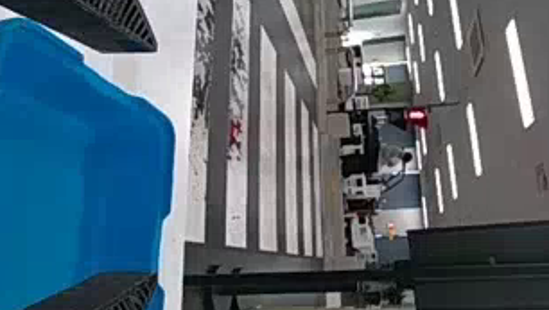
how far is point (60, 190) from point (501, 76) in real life Roughly 16.4 feet in a straight line.
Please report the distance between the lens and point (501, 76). I'd estimate 14.4 feet.
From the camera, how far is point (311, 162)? 19.5 feet, roughly.
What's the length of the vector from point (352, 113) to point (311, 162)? approx 4.5 feet
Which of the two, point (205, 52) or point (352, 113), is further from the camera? Point (352, 113) is the more distant one.
